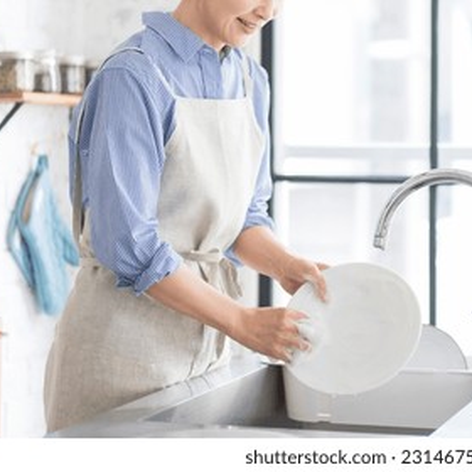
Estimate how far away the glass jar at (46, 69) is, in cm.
391.8
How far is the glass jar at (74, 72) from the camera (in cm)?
401.2
